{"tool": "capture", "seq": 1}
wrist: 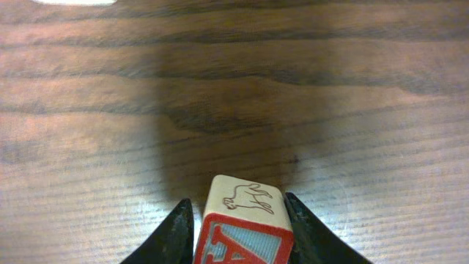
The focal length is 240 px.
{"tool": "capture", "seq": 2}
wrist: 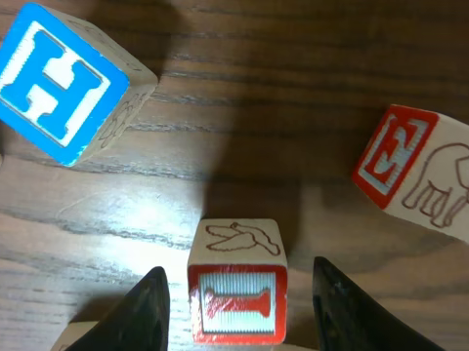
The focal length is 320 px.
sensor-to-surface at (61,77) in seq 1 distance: 95 millimeters.
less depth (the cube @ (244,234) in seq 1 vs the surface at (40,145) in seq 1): The cube @ (244,234) in seq 1.
